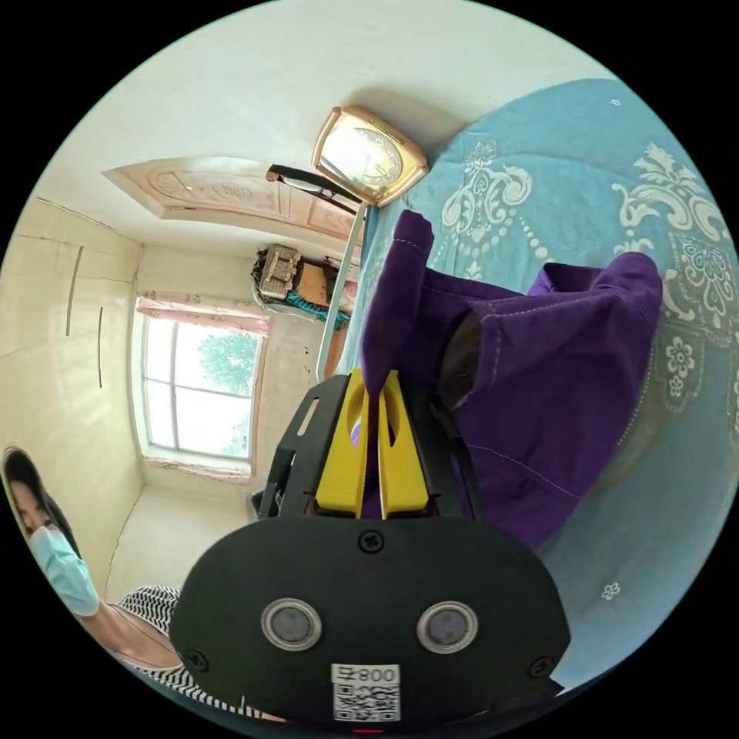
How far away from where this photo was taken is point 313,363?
327.1 cm

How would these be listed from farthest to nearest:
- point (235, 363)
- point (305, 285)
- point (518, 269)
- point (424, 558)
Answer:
point (235, 363) → point (305, 285) → point (518, 269) → point (424, 558)

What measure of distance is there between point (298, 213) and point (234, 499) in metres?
4.551

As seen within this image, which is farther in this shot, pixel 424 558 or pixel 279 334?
pixel 279 334

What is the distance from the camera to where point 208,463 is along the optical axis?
3.068 metres

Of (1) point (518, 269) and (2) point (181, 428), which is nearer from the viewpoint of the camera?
(1) point (518, 269)

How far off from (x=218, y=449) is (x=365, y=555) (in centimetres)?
448.0

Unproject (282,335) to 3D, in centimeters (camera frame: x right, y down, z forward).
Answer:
(-134.0, -59.3, 301.7)

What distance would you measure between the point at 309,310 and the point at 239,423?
239.5 centimetres

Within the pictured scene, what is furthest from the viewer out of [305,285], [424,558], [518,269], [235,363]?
[235,363]

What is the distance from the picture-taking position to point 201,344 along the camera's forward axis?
2.713 meters

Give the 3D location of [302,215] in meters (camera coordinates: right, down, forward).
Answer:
(-0.591, -1.338, 1.474)

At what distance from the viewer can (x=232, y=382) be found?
10.110 ft

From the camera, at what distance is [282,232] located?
1.694 meters

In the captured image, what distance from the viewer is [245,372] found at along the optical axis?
10.157 ft

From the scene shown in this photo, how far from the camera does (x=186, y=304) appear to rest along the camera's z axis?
2.318 meters

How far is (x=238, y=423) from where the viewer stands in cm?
328.9

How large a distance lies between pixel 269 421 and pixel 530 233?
12.477ft

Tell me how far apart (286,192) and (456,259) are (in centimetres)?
143.7

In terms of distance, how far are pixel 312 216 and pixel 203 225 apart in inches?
48.94

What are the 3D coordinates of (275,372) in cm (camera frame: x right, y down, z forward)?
(-151.8, -4.8, 315.0)

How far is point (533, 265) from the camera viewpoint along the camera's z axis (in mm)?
253

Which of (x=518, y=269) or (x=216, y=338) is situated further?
(x=216, y=338)
